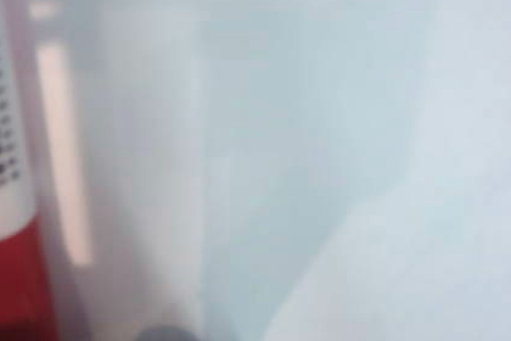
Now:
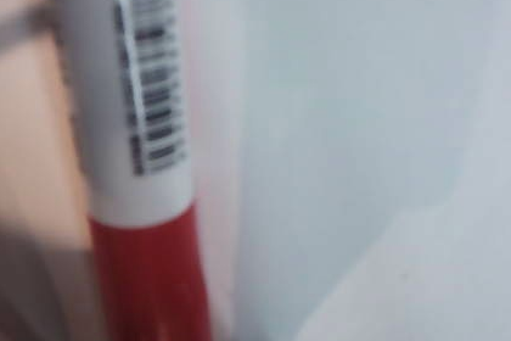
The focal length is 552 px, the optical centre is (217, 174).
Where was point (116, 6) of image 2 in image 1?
out of view
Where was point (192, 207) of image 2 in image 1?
[34, 224]
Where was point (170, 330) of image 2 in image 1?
out of view
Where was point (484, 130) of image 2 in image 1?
[312, 152]
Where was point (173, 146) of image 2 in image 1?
[2, 166]
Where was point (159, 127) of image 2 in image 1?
out of view
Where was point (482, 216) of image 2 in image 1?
[318, 231]
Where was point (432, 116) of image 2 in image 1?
[264, 138]
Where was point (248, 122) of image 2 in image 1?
[91, 141]
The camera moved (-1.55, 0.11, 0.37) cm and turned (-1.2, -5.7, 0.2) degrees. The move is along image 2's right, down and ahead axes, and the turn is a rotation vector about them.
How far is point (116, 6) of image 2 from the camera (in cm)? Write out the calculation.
Same point in image 1: out of view, so can't triangulate
Depth by eye ≈ 6.3 cm
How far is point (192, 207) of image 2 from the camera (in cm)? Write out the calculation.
Same point in image 1: (34, 224)
Lens distortion: small
With the camera's turn undone = (34, 224) rotated by (1.2, 5.7, -0.2) degrees = (94, 212)
Shift in x = 94 - 192 = -98 px
Pixels from centre = 94 - 217 = -123 px
Depth = (focal length × move right - pixels from centre × move ahead) / shift = (552 × (-1.55) - (-123) × 0.37) / (-98) = (-855.6 - (-45.51)) / (-98) = -810.09 / (-98) = 8.3 cm
